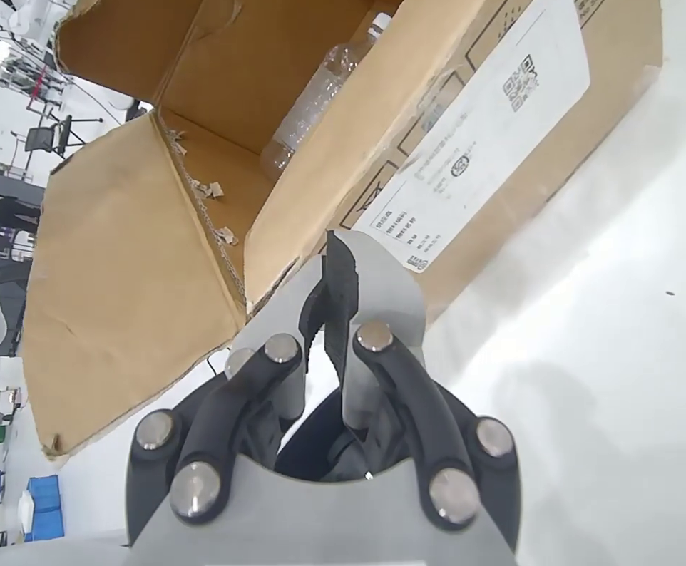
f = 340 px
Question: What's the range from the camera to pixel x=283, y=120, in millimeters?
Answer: 335

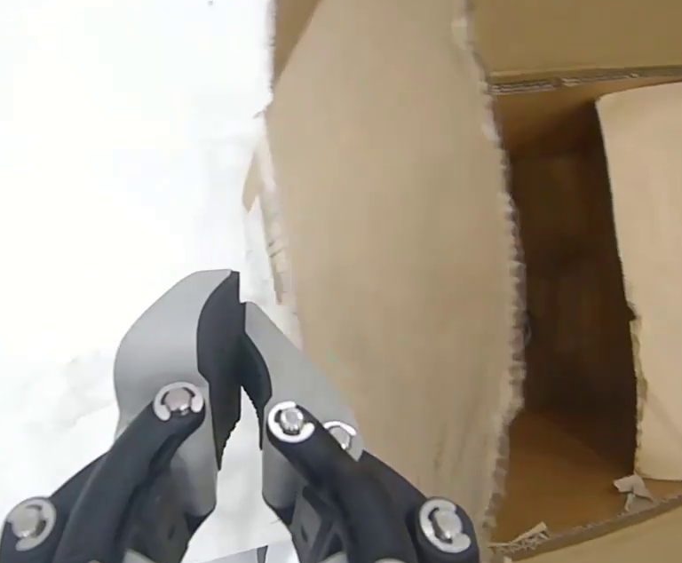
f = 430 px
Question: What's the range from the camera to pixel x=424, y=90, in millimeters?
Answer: 98

